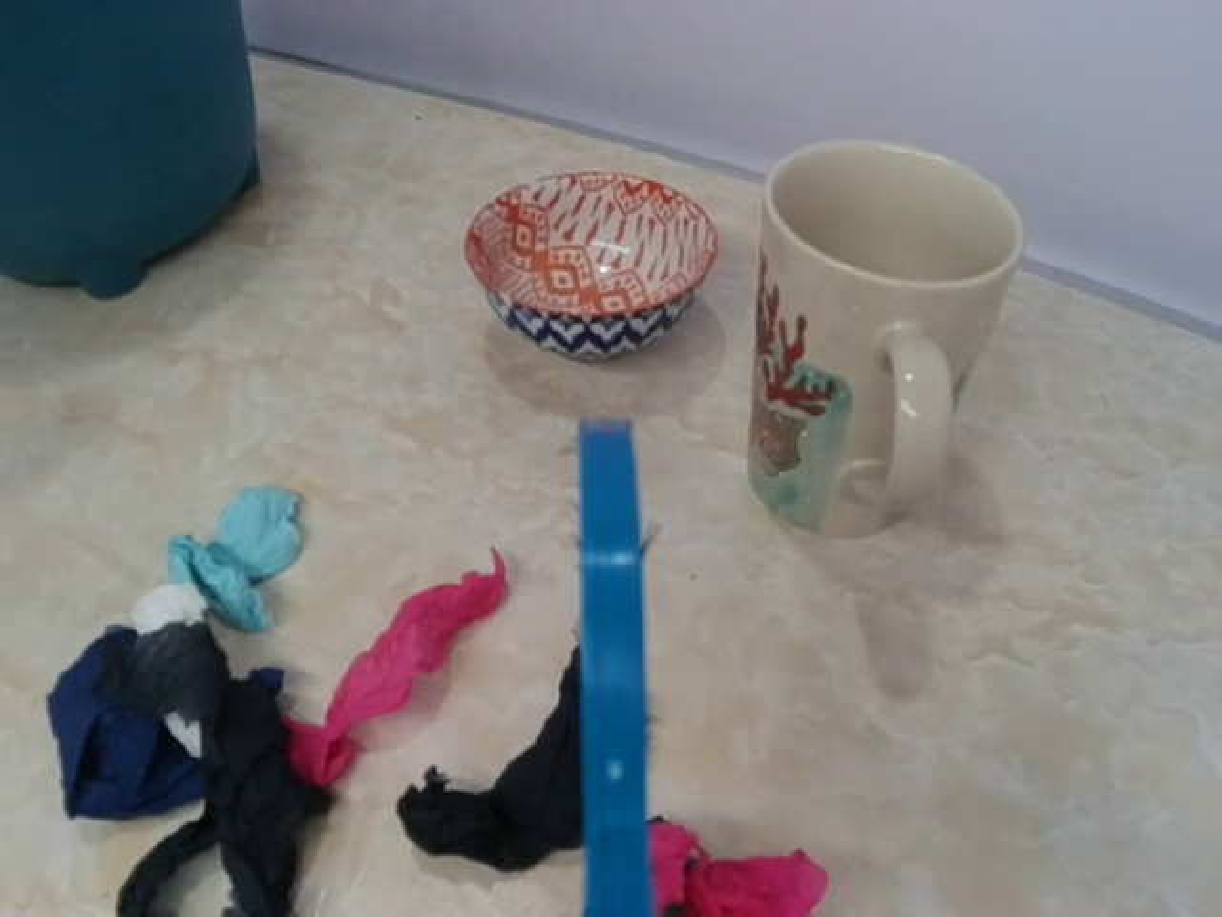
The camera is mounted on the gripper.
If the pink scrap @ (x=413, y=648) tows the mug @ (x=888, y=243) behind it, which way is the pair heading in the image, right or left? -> left
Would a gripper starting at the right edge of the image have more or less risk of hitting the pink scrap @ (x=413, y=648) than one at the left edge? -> less
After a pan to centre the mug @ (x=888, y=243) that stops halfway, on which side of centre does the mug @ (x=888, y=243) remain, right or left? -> right
